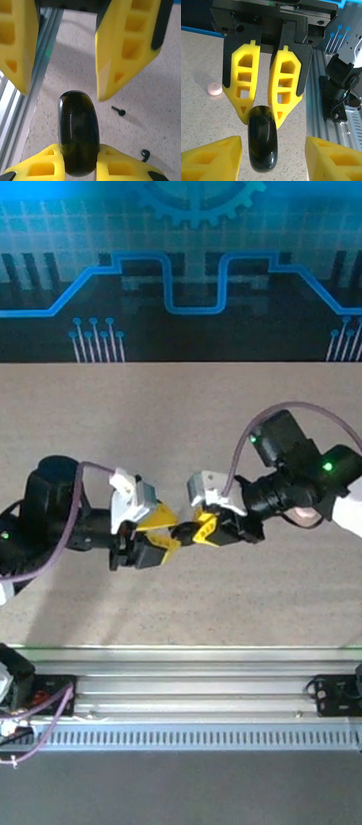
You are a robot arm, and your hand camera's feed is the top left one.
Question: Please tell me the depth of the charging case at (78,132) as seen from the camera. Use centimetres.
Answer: That's 8 cm.

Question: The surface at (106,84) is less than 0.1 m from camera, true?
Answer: Yes.

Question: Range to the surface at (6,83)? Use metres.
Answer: That's 0.37 m.

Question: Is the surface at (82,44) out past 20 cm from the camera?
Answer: Yes.

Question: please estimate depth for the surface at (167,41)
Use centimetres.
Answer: Its depth is about 47 cm.

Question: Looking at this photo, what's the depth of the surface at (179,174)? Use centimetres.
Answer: Depth: 30 cm.

